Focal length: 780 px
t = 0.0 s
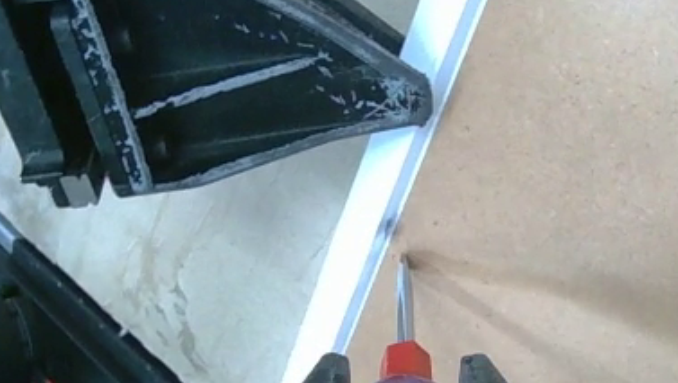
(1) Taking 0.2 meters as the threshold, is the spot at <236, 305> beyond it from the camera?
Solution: yes
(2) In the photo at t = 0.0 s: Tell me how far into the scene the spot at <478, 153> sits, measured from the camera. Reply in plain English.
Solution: The range from the camera to the spot at <478, 153> is 0.221 meters.
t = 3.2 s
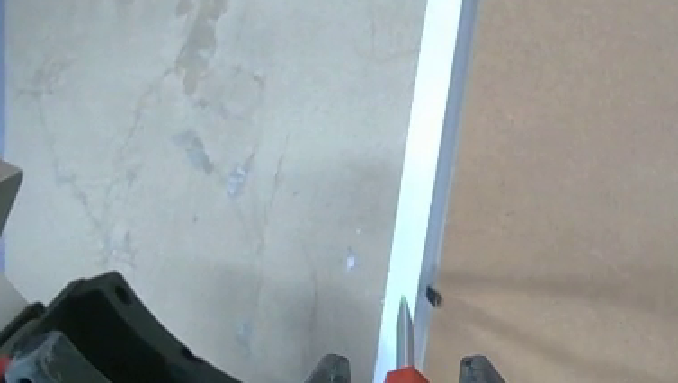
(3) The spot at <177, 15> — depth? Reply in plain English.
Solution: From the viewpoint of this photo, the spot at <177, 15> is 0.403 meters away.
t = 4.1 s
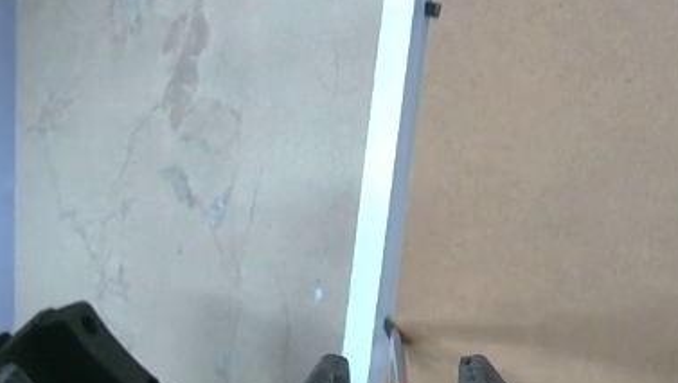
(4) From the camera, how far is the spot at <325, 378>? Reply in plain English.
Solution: The distance from the camera to the spot at <325, 378> is 0.127 meters.
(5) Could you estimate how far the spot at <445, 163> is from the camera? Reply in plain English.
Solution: The spot at <445, 163> is at a depth of 0.230 meters.
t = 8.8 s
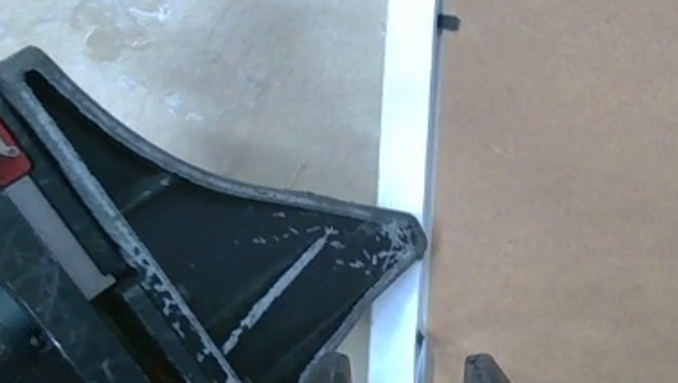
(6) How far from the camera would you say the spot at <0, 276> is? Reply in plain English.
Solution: The distance between the lens and the spot at <0, 276> is 0.156 meters.
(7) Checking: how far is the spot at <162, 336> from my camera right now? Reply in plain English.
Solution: The distance between the lens and the spot at <162, 336> is 0.174 meters.
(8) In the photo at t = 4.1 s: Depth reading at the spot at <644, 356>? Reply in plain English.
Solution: The spot at <644, 356> sits 0.172 meters from the camera.
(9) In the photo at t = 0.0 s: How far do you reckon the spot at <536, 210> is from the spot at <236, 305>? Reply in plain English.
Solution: Measured point to point, the spot at <536, 210> and the spot at <236, 305> are 0.146 meters apart.
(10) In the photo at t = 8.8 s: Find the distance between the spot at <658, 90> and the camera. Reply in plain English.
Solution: The range from the camera to the spot at <658, 90> is 0.223 meters.
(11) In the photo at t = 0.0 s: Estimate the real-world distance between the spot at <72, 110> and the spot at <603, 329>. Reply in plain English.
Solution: A straight line from the spot at <72, 110> to the spot at <603, 329> would be 0.143 meters long.
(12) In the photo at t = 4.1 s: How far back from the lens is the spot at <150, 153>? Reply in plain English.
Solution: The camera is separated from the spot at <150, 153> by 0.421 meters.
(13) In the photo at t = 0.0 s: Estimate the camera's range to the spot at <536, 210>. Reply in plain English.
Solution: The camera is separated from the spot at <536, 210> by 0.209 meters.
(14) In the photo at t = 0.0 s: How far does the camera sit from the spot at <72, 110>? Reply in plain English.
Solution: Looking through the camera, the spot at <72, 110> is about 0.198 meters away.
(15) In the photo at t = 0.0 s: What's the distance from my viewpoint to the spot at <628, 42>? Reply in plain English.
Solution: Looking through the camera, the spot at <628, 42> is about 0.189 meters away.
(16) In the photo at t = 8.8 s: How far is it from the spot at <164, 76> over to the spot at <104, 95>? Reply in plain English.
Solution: distance from the spot at <164, 76> to the spot at <104, 95> is roughly 0.024 meters
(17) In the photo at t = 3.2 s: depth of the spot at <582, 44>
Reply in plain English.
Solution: From where the picture was taken, the spot at <582, 44> is about 0.209 meters away.
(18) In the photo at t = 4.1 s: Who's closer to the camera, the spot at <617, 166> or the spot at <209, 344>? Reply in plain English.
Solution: Out of the spot at <617, 166> and the spot at <209, 344>, closest to the camera is the spot at <617, 166>.
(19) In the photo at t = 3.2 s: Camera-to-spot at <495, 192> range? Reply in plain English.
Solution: The depth at the spot at <495, 192> is 0.230 meters.
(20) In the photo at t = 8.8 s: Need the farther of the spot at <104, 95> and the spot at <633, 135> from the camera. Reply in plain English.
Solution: Of the spot at <104, 95> and the spot at <633, 135>, the one with the larger depth is the spot at <104, 95>.
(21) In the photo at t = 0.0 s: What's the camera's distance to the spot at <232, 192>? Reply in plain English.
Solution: The estimated depth of the spot at <232, 192> from the camera is 0.311 meters.
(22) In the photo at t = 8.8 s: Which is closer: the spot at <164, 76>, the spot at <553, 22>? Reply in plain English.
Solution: For the spot at <164, 76> versus the spot at <553, 22>, closer to the camera is the spot at <553, 22>.
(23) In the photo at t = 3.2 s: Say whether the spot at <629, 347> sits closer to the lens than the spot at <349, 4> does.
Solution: yes
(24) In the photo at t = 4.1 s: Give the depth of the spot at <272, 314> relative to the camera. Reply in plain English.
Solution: The depth at the spot at <272, 314> is 0.322 meters.
